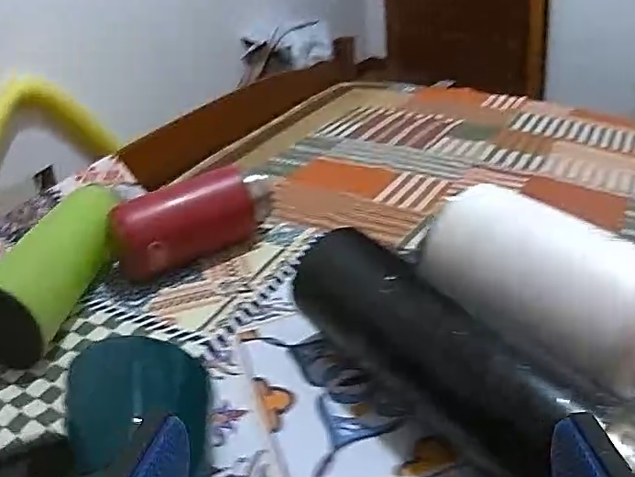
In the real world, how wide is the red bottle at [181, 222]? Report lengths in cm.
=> 5.9 cm
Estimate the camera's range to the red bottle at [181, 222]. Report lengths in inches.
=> 15.8 in
